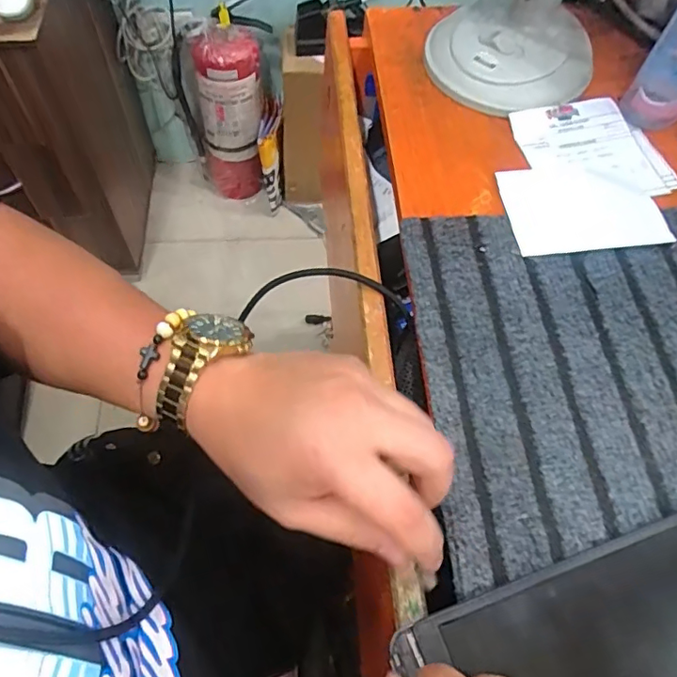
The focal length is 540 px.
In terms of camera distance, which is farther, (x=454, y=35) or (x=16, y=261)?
(x=454, y=35)

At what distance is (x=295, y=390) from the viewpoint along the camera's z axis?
27.7cm

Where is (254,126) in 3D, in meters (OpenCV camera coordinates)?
(-0.198, -0.494, 1.222)

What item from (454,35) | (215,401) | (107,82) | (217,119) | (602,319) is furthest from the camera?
(217,119)

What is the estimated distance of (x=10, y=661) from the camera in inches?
8.27

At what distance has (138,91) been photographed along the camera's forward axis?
4.135 ft

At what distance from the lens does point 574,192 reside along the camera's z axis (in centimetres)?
45.4

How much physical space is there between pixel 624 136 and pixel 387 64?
22.8 cm

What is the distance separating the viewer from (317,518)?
285 millimetres

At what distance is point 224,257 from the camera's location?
1397 millimetres

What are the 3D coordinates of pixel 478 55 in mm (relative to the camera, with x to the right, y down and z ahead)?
(126, -260, 494)

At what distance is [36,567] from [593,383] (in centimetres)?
34.2

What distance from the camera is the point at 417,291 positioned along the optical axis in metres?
0.40

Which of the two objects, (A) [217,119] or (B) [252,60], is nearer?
(B) [252,60]

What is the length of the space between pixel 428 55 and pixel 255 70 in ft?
2.29

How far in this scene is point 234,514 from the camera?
0.47 m

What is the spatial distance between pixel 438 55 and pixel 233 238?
969 mm

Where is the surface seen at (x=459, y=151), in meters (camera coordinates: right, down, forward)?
(0.105, -0.166, 0.481)

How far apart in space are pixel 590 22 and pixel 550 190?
0.819 feet

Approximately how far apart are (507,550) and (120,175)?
1.25m

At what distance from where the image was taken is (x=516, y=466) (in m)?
0.35

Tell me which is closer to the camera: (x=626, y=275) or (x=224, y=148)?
(x=626, y=275)

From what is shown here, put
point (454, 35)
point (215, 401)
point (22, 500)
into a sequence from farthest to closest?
point (454, 35)
point (215, 401)
point (22, 500)
